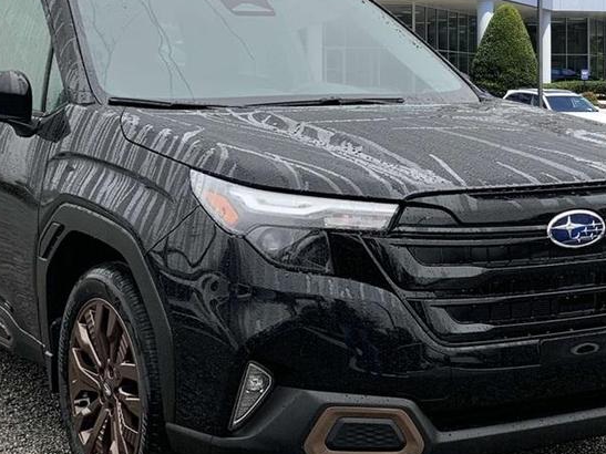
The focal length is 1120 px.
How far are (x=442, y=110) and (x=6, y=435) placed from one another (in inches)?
83.8

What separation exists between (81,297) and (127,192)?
1.45ft

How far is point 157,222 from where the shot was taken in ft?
10.4

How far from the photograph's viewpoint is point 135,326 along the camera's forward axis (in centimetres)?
326

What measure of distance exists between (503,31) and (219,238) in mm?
37529

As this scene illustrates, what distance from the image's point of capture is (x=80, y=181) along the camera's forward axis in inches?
141

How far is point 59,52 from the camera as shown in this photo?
399cm

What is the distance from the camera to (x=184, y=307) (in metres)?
3.06

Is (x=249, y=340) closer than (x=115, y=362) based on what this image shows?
Yes

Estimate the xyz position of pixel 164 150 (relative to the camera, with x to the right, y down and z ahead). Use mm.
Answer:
(-408, -227, 3278)

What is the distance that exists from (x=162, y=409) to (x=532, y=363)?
3.42 feet

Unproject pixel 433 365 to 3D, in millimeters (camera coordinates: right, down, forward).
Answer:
(339, 360, 2920)

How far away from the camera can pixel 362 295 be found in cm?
289

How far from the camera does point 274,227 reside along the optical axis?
294cm

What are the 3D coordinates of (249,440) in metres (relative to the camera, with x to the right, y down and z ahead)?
(-0.14, 0.57, 2.99)

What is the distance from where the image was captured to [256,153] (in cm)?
311

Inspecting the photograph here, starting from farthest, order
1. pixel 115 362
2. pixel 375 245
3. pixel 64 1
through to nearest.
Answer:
pixel 64 1, pixel 115 362, pixel 375 245

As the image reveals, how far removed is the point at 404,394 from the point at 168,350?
676 mm

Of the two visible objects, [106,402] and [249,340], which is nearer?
[249,340]

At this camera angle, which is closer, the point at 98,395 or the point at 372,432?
the point at 372,432

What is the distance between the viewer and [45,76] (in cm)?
408

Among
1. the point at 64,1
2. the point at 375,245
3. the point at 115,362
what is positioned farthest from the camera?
the point at 64,1

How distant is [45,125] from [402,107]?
4.16 ft
